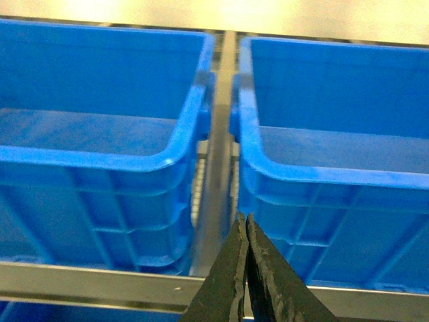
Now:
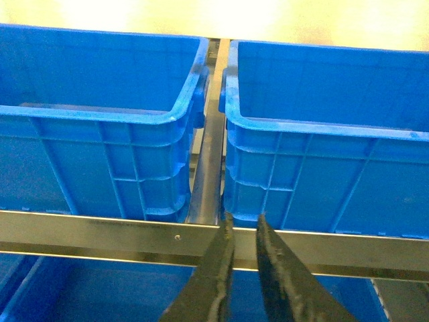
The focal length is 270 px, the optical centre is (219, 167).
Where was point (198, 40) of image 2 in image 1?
[202, 37]
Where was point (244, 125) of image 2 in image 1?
[270, 173]
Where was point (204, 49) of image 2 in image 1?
[209, 49]
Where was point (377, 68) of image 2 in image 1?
[413, 70]
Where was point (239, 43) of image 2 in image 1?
[252, 41]
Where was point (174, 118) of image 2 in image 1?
[171, 161]
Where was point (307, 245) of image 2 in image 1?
[337, 300]
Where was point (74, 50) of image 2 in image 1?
[57, 49]
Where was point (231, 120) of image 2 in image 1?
[251, 163]
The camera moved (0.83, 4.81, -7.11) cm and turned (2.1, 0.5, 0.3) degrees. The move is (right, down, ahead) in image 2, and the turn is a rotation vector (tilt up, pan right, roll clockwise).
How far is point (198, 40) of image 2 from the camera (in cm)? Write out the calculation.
In image 1: (202, 37)
Lens distortion: small
Without the rotation = (202, 37) rotated by (-2.1, -0.5, -0.3) degrees = (199, 49)
Shift in y = 49 - 40 = 9 px, too small to triangulate
Depth by eye ≈ 48.1 cm
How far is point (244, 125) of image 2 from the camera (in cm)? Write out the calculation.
In image 1: (270, 173)
Lens distortion: small
Without the rotation = (270, 173) rotated by (-2.1, -0.5, -0.3) degrees = (268, 183)
Shift in y = 183 - 125 = 58 px
Pixels from centre = 183 - 167 = 16 px
Depth = (focal length · move down - pixels from centre · move ahead) / shift = (270 · 4.81 - 16 · (-7.11)) / 58 = (1298.7 - (-113.76)) / 58 = 1412.46 / 58 = 24.4 cm
